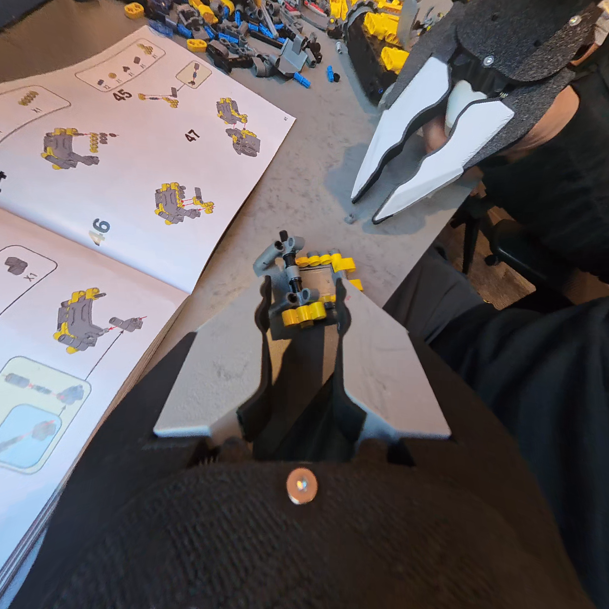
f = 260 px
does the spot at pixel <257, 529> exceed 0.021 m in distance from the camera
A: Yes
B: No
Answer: A: Yes
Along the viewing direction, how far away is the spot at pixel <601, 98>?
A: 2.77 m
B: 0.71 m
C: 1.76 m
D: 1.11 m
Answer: B: 0.71 m
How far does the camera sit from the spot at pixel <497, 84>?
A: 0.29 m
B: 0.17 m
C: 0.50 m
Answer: B: 0.17 m
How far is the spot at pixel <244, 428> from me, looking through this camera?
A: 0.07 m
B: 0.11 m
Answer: A: 0.07 m
